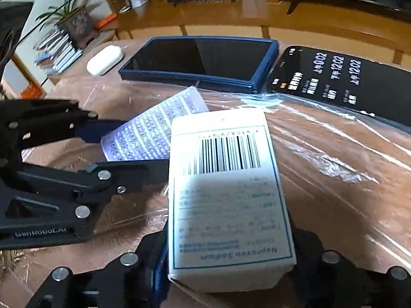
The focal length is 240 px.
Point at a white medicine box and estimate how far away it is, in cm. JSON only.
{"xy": [226, 190], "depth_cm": 9.1}
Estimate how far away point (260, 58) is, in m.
0.184
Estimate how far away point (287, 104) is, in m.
0.164
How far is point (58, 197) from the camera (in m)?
0.102
